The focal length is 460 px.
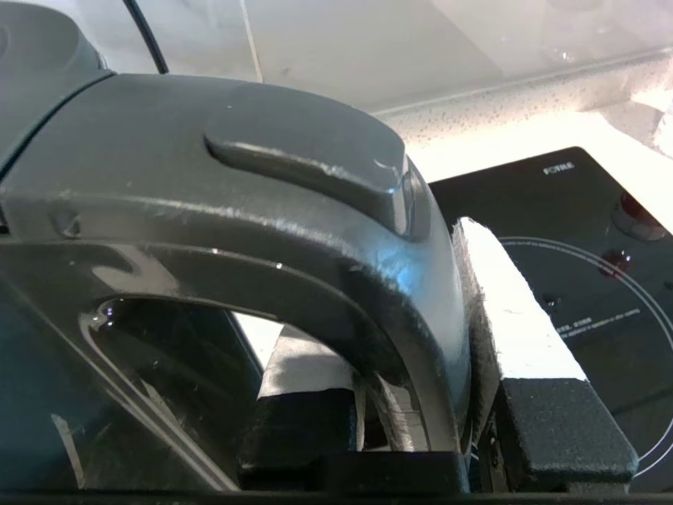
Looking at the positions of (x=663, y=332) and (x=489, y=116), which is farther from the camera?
(x=489, y=116)

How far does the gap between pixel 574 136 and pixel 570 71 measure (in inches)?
2.89

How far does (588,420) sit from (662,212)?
0.41 m

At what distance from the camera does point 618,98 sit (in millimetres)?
486

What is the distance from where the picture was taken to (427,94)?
17.62 inches

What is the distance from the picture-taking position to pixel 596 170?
0.42 m

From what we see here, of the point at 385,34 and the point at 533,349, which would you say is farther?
the point at 385,34

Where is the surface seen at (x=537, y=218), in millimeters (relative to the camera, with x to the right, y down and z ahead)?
(172, -29, 382)

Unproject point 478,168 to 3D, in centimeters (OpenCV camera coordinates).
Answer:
(13.8, -8.1, 43.6)

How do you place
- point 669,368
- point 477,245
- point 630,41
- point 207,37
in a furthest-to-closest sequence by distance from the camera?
point 630,41 > point 207,37 > point 669,368 > point 477,245

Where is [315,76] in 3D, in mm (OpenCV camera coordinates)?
(-18, -154, 403)

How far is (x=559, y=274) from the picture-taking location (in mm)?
342

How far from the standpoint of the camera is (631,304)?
1.051ft

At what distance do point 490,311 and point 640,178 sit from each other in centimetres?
42.1

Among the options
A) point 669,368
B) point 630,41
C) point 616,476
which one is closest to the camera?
point 616,476

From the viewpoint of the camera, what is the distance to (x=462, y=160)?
17.56 inches

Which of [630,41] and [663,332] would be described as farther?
[630,41]

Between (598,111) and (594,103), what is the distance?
11 mm

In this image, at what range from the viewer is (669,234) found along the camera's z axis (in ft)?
1.18

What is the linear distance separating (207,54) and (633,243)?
37.4cm

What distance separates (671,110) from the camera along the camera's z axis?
1.318 feet

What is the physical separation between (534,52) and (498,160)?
0.380 feet

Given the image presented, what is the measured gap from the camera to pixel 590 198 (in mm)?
392
